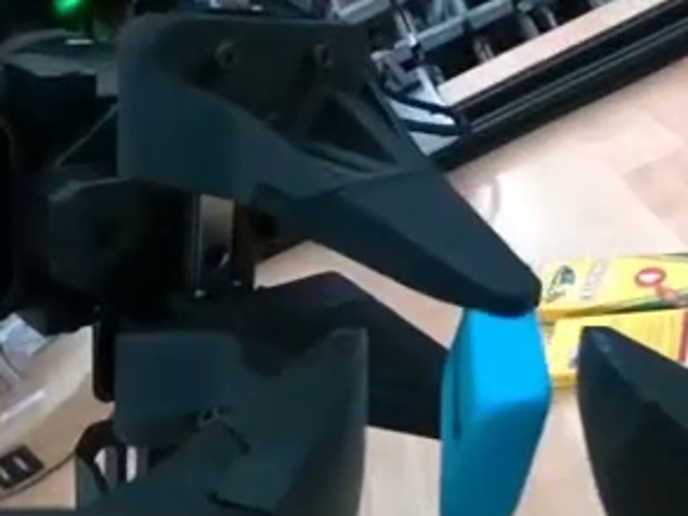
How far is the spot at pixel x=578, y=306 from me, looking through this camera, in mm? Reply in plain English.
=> 368mm.
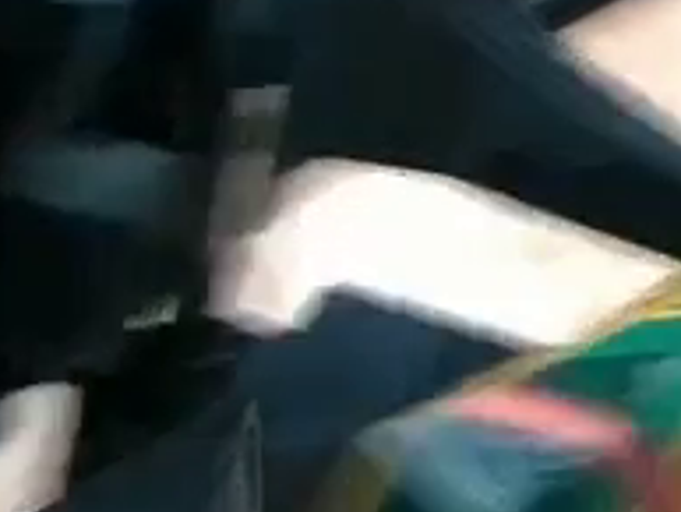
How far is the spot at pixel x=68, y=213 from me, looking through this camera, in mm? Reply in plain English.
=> 121mm.
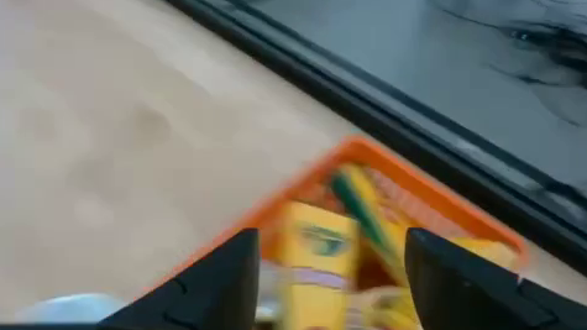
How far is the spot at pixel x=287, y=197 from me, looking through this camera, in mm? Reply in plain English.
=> 212mm.
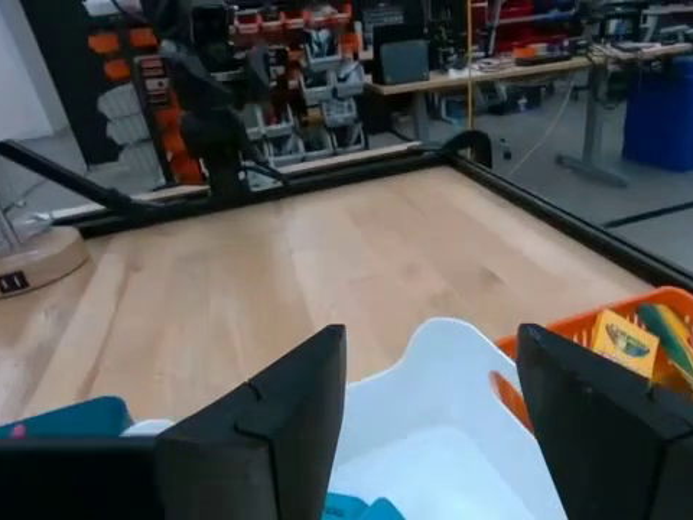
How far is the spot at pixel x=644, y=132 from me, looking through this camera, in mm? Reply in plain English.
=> 2932mm.
